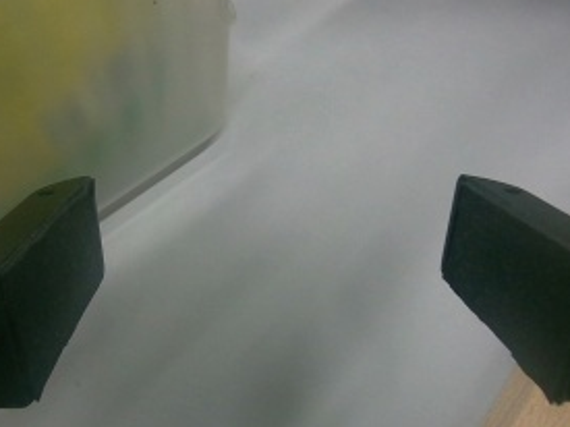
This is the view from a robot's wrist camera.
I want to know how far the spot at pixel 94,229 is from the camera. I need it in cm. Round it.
10
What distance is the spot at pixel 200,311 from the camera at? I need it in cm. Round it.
14
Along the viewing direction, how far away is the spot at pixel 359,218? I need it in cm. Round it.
17
